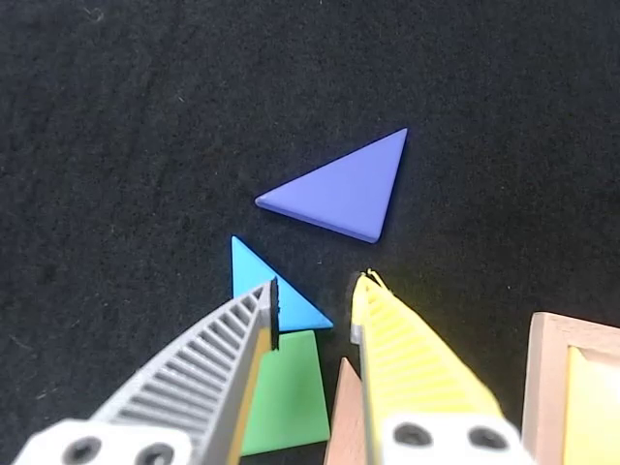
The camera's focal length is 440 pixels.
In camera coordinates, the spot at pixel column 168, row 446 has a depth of 6.9 cm.
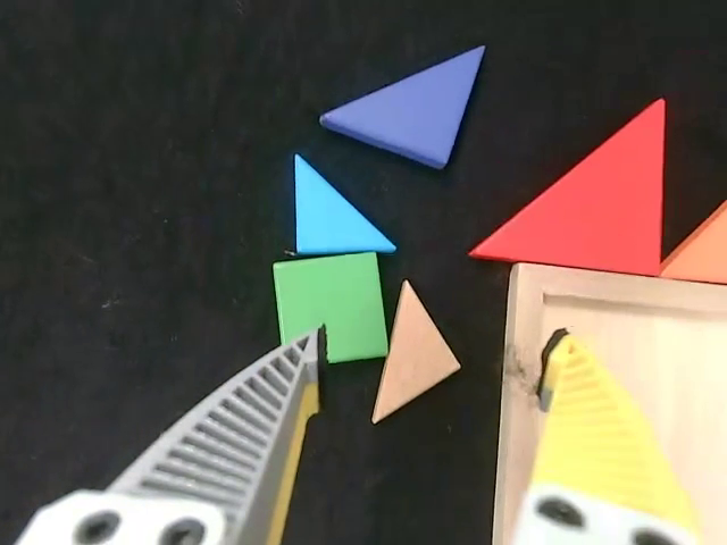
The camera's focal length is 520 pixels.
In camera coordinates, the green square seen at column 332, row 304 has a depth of 17.1 cm.
